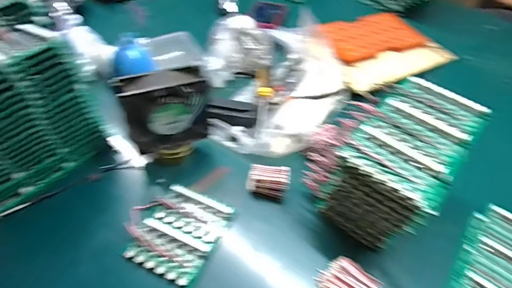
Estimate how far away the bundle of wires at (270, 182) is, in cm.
50.5
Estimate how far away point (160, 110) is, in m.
0.464
